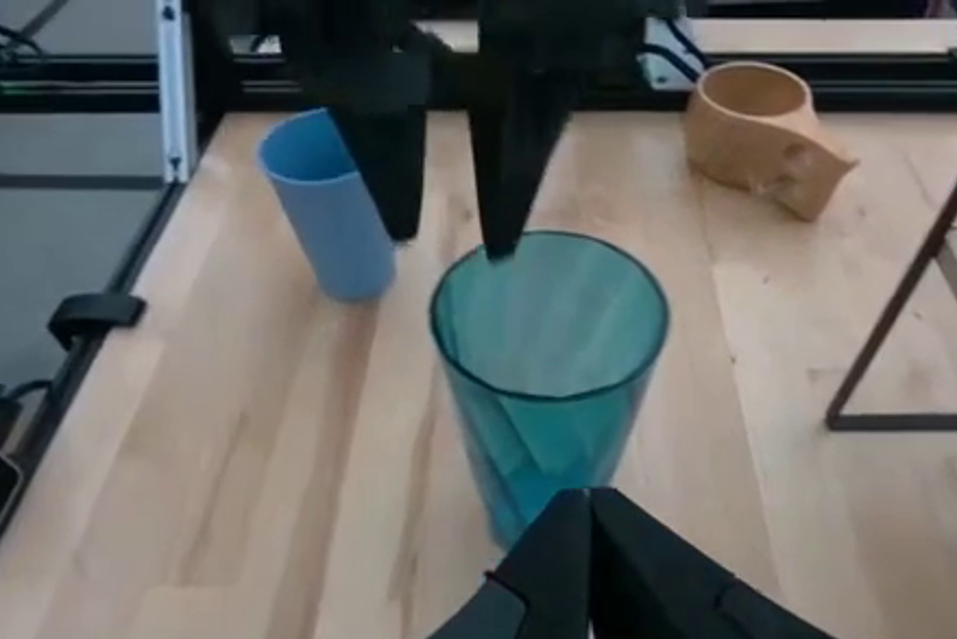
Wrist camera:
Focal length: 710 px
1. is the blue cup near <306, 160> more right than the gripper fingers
Nope.
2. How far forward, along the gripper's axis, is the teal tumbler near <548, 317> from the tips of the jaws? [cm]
Approx. 20.9 centimeters.
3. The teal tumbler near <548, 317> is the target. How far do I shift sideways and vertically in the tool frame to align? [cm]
Right 0.3 centimeters, down 2.2 centimeters.
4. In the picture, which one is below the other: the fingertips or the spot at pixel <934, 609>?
The spot at pixel <934, 609>.
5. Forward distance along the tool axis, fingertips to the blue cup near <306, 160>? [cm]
Roughly 38.5 centimeters.
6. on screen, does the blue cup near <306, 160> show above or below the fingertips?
Above.
